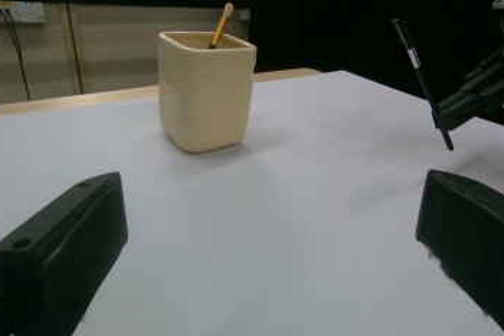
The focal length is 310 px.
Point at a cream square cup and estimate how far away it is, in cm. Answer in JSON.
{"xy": [205, 75], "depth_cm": 28.1}
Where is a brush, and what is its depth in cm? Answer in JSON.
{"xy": [228, 7], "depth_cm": 34.2}
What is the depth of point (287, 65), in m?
1.58
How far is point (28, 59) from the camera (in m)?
1.22
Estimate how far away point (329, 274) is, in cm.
21.5
